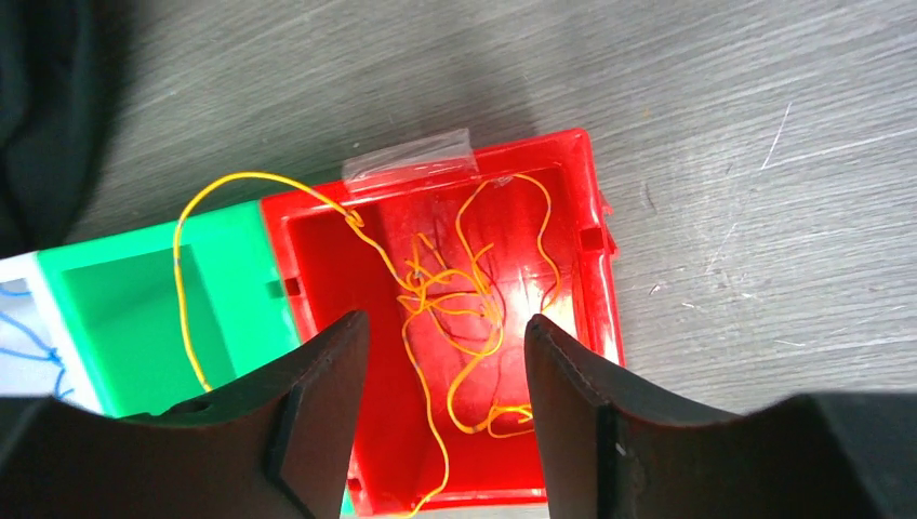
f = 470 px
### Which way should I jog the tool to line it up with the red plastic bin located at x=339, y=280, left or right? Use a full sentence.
The side of the gripper that the red plastic bin is on is the left.

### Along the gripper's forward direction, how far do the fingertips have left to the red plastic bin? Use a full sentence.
For the fingertips to be even with the red plastic bin, the arm must advance 0.041 m.

